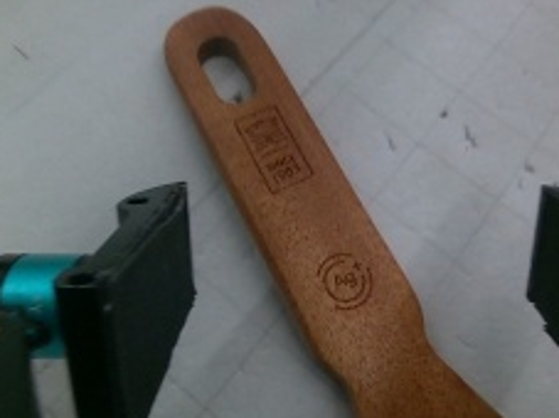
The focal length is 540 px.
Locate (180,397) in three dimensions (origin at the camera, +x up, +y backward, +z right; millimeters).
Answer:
(-38, -111, -20)

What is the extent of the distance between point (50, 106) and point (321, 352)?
3.44 inches

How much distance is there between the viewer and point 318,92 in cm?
13.7

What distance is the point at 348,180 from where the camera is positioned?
0.421ft

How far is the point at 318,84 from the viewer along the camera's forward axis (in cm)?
13.7

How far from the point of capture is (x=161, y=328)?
0.270 ft

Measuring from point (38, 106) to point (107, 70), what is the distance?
0.062 ft

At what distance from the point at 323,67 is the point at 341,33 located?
0.012 meters

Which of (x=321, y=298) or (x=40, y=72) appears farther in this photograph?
(x=40, y=72)

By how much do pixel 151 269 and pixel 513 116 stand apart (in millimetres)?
104

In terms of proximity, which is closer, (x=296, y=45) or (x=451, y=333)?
(x=451, y=333)

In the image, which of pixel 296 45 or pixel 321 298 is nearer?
pixel 321 298

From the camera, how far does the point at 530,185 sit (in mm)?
129

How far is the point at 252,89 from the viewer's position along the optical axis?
0.135 meters

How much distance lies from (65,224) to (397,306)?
0.247ft

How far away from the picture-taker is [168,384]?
0.367 feet

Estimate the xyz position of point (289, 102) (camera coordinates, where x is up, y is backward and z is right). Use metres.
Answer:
(0.026, -0.127, 0.003)

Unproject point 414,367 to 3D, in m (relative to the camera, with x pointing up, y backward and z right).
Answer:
(-0.032, -0.107, 0.027)

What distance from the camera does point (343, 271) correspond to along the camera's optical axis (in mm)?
112

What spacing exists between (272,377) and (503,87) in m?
0.095

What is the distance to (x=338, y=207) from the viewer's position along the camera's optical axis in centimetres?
11.8
